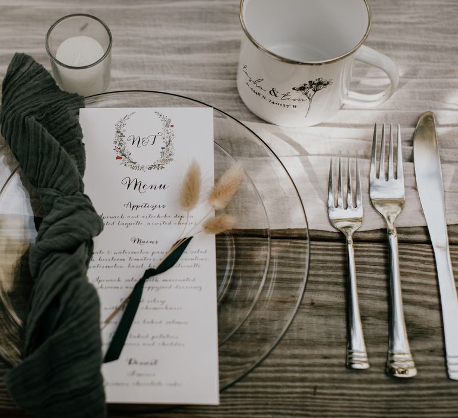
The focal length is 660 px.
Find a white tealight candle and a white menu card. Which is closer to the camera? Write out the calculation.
White tealight candle: pixel (80, 59), depth ~ 55.6 cm
White menu card: pixel (142, 241), depth ~ 50.6 cm
Compare the depths: 50.6 < 55.6
Closer: white menu card
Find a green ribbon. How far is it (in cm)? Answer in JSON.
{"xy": [136, 300], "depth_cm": 48.2}
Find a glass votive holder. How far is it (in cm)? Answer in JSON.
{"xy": [80, 54], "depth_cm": 55.8}
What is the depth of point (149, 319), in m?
0.482
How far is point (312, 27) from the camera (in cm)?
57.6
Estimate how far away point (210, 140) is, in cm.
54.4
